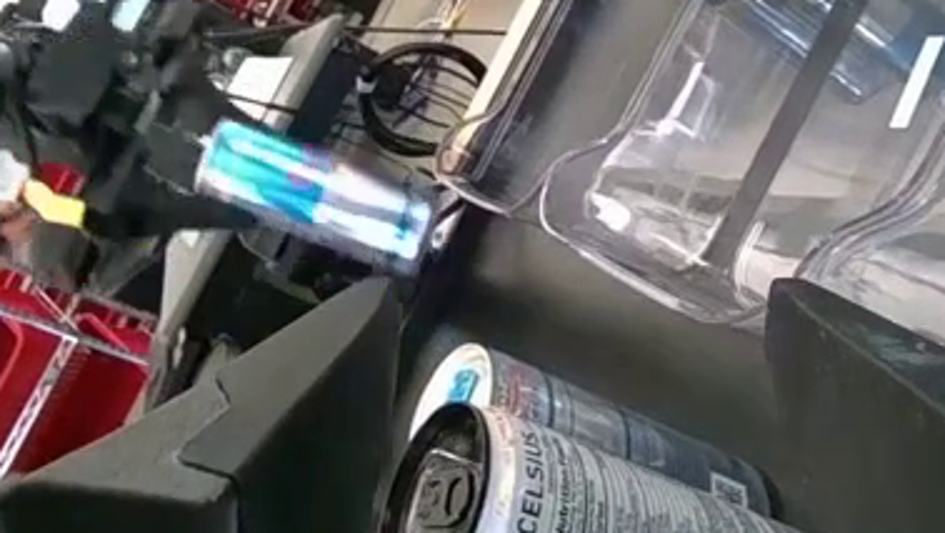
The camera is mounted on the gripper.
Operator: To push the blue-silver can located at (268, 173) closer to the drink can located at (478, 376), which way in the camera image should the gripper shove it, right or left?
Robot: right
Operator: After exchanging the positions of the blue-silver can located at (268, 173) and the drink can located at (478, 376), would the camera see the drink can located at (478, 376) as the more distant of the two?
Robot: yes
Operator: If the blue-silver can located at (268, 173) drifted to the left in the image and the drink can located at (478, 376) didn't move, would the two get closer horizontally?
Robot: no
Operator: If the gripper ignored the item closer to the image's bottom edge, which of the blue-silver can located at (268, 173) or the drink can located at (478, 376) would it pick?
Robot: the blue-silver can
